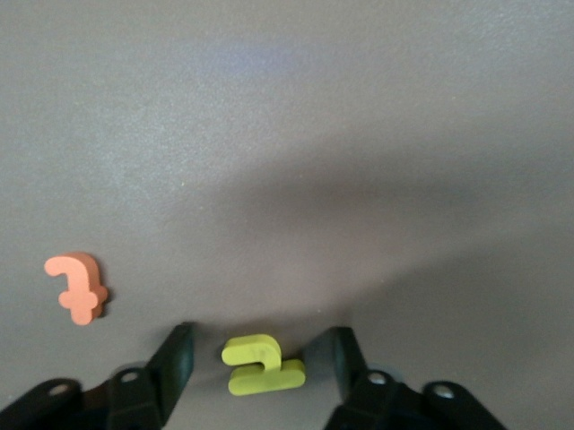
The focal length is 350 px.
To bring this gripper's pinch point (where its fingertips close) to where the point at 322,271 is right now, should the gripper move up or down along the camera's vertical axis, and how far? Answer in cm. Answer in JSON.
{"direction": "up", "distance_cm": 3.6}

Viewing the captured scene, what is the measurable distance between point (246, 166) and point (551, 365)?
15.9 centimetres

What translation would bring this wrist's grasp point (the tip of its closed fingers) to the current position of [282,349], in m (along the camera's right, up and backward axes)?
(0.008, 0.001, 0.010)

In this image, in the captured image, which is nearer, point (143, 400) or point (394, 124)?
point (143, 400)

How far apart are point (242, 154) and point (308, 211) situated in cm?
3.6

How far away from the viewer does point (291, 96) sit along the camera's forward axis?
138mm

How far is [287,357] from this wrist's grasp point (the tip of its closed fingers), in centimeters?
1.4

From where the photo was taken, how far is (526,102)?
0.136 metres

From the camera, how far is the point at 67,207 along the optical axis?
0.147 m

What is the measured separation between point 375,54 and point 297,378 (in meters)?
0.136

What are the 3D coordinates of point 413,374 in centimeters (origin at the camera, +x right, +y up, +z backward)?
(5.5, -7.1, -15.4)

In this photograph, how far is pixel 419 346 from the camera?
0.152 metres

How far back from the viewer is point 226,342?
0.502 ft

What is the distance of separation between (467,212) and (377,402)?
86 millimetres

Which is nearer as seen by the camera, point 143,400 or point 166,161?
point 143,400

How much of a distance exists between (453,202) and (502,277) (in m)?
0.040

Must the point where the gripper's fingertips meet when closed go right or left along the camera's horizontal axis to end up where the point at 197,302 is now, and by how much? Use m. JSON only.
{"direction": "left", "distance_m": 0.029}

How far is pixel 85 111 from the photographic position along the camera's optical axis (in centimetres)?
14.1

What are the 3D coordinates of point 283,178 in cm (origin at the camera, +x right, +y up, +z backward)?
(-0.2, 1.5, -14.2)

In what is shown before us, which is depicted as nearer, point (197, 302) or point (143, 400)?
point (143, 400)

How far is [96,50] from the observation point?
0.451ft

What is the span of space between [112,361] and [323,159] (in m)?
0.130

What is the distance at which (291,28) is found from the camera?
0.440 ft

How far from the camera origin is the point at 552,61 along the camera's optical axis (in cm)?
13.3

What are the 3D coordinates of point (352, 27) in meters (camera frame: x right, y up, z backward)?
(0.024, 0.073, -0.133)
